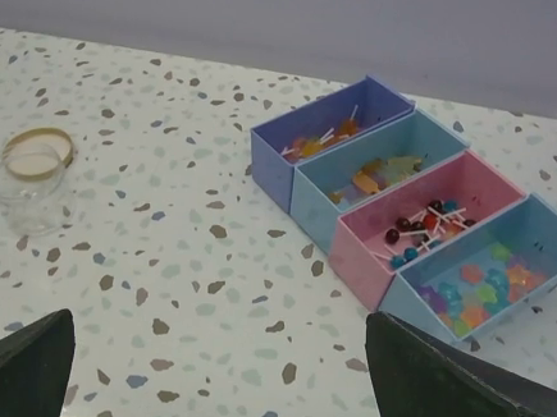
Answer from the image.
- Please estimate the real-world length of the four-compartment plastic box seen at (517, 251), taking its longest visible dimension.
- 307 mm
